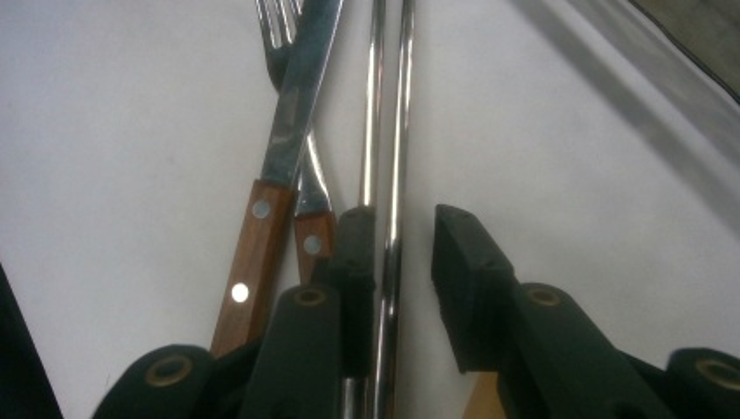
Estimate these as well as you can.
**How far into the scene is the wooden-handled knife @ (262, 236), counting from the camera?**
12.2 centimetres

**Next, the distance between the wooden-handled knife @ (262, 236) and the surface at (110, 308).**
7.4 centimetres

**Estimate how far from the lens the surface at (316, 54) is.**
13.0 centimetres

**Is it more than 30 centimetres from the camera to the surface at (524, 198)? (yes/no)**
no

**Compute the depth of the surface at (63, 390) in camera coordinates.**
14.4 centimetres

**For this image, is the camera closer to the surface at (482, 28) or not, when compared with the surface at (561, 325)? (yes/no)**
no

